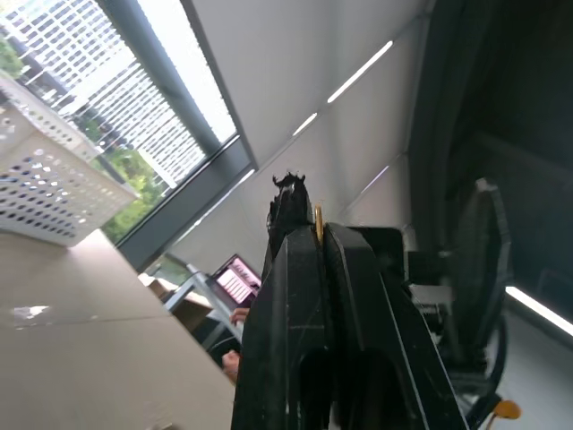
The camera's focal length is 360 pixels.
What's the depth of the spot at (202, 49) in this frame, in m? 1.320 meters
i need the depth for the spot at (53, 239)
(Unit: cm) 52.8 centimeters
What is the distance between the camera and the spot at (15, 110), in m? 0.359 meters
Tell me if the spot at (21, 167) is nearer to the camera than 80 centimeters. Yes
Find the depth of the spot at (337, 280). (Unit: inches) 2.8 inches
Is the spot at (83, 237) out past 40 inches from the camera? No
